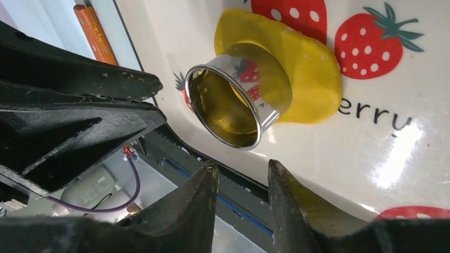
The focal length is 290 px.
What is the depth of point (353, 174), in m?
0.196
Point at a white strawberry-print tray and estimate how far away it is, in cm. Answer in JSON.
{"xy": [418, 151], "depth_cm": 15.3}
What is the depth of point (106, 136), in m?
0.176
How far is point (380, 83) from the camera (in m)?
0.145
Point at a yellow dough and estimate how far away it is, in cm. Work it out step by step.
Location: (306, 58)
Edge pixels: (233, 8), (331, 114)
Size in the image = sqrt((331 - 233)**2 + (114 - 8)**2) = 144 px
True size ~ 8.6 cm
Distance from the camera = focal length * true size / size in the image = 290 * 8.6 / 144 = 17.3 cm
